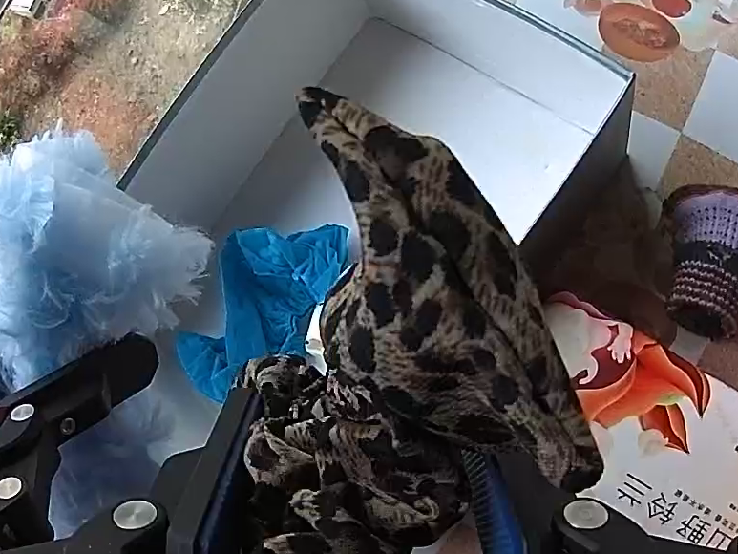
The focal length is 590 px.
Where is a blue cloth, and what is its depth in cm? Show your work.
Location: (272, 276)
Opposite edges: (213, 399), (295, 233)
Size in pixels = √((295 − 213)² + (399 − 233)²) = 185 px
Real size ≈ 10.9 cm
Depth = focal length × real size / size in pixels = 590 × 10.9 / 185 = 34.8 cm
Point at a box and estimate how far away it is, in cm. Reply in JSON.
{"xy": [527, 104], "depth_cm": 33.6}
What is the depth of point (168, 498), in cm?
8.2
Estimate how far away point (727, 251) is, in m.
0.235
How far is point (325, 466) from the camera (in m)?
0.100
